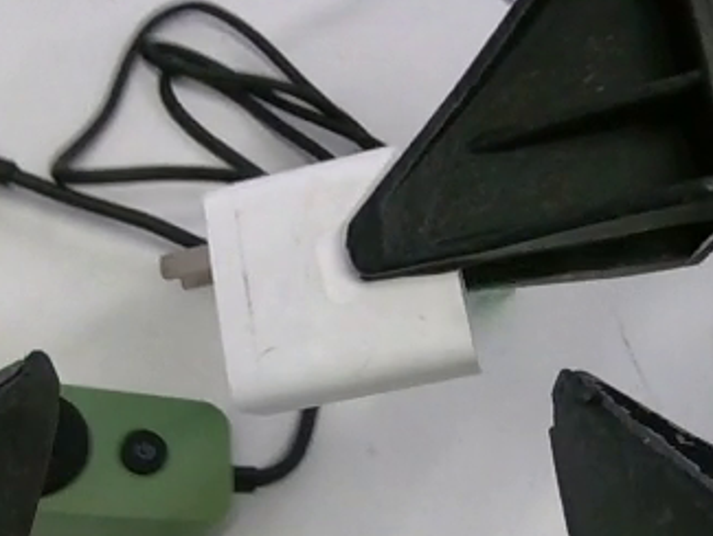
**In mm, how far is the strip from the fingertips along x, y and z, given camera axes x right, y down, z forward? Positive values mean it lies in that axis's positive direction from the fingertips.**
-42, 52, 128

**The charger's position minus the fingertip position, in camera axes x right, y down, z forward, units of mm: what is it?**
7, -16, 41

